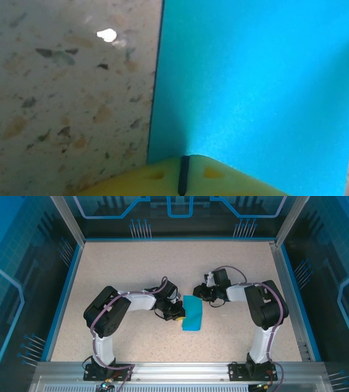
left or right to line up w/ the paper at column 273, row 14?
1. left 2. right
2
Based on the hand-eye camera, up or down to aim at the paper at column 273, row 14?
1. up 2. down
1
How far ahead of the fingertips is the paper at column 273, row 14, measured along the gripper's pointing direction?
15 millimetres
